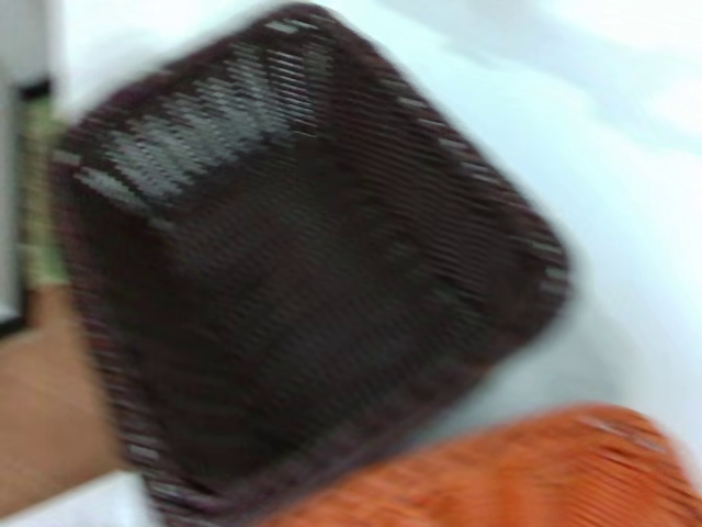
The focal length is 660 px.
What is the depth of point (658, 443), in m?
0.26
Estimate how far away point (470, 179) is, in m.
0.33
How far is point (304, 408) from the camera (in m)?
0.36
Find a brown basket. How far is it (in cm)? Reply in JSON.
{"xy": [296, 264], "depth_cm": 41.8}
